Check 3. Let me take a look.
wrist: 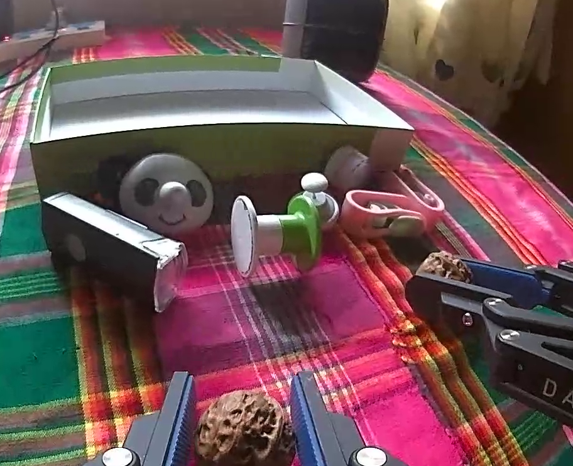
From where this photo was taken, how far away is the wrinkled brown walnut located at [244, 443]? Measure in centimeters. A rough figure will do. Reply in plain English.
9 centimetres.
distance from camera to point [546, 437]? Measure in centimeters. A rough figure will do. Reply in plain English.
Roughly 13 centimetres.
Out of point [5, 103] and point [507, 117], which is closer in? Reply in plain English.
The closer one is point [5, 103].
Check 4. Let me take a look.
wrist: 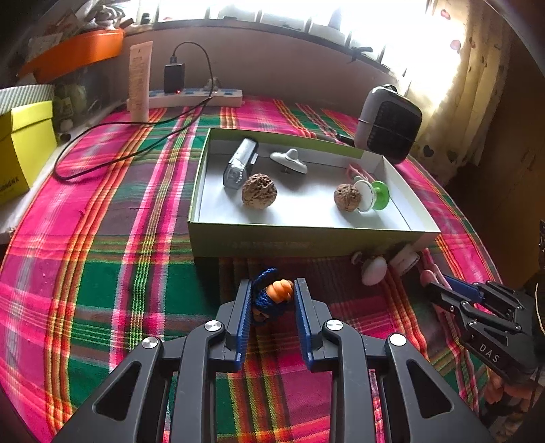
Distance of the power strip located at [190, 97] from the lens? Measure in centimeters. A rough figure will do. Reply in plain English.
Close to 33 centimetres.
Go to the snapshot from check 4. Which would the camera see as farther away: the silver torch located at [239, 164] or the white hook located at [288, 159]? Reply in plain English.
I think the white hook.
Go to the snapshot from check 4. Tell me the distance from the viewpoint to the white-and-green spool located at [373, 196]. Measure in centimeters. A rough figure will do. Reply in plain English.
It's 19 centimetres away.
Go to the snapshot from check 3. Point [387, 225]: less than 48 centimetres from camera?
Yes.
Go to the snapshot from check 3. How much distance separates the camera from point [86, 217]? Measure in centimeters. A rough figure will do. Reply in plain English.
About 14 centimetres from the camera.
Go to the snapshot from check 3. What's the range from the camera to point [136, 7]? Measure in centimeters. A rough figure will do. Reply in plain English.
55 centimetres.
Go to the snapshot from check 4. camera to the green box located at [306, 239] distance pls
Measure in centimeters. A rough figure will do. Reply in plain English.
About 14 centimetres from the camera.
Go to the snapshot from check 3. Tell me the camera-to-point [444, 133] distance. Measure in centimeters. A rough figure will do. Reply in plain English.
Depth: 39 centimetres.
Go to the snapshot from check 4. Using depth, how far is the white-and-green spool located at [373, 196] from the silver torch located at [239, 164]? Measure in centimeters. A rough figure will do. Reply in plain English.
Approximately 13 centimetres.
